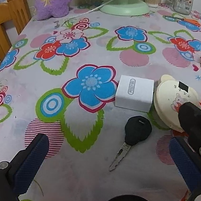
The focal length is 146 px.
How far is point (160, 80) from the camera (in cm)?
18.6
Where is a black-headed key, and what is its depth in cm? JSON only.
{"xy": [134, 137], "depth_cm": 15.9}
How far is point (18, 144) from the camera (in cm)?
15.6
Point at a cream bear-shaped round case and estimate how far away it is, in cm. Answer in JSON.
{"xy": [173, 101], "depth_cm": 16.8}
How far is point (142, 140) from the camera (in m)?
0.16
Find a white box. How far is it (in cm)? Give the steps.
Location: (134, 94)
Edges: (116, 90), (153, 97)
Apparent size = sqrt((153 - 116)**2 + (97 - 90)**2) = 38 px
Actual size ~ 4.5 cm
Distance from the camera = focal length * actual size / apparent size = 146 * 4.5 / 38 = 17.3 cm
